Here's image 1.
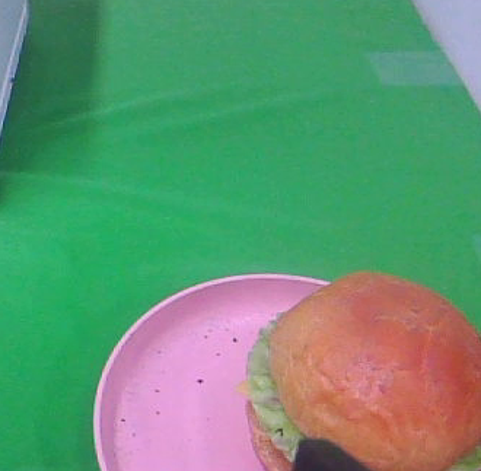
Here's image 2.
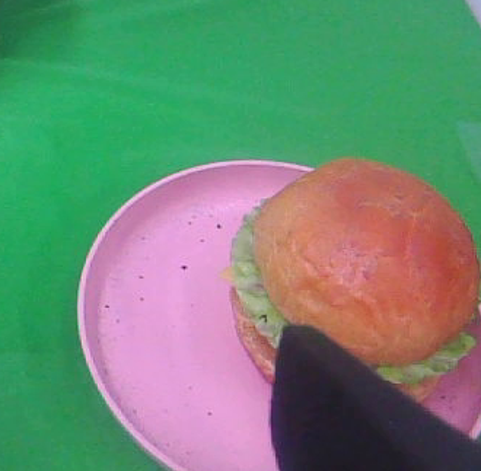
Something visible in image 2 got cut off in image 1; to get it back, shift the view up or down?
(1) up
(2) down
2
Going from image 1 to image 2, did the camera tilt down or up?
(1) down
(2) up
1
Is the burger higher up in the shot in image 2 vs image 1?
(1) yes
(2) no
1
